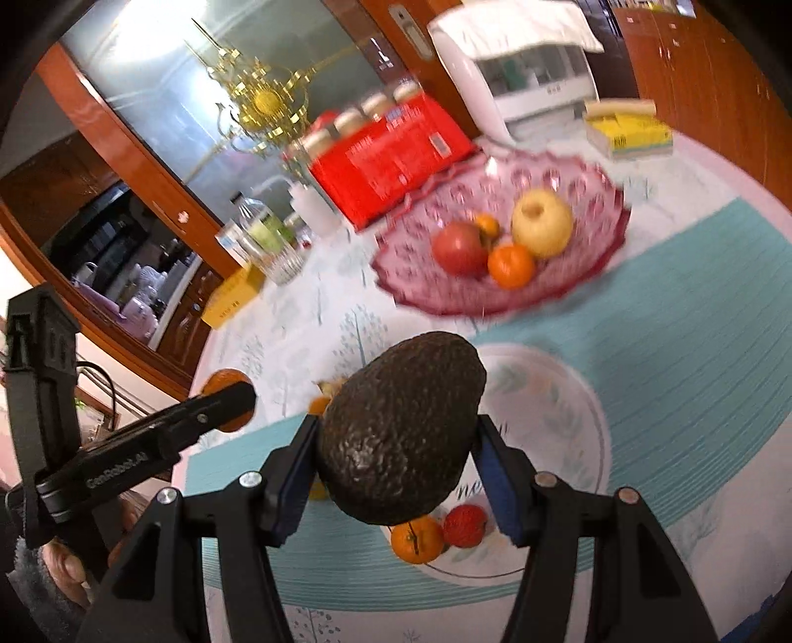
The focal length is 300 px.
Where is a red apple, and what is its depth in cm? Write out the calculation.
Position in the image: (460, 251)
Edges: (431, 249), (487, 249)
Apparent size = 487 − 431 = 56 px
Physical size ≈ 5.8 cm
Depth = focal length × physical size / apparent size = 300 × 5.8 / 56 = 31.1 cm
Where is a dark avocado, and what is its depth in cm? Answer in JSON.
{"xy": [397, 432], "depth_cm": 9.0}
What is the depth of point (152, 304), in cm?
122.0
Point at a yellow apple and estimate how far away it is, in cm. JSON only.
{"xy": [543, 222], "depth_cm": 24.7}
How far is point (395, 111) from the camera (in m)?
0.429
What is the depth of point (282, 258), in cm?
55.7
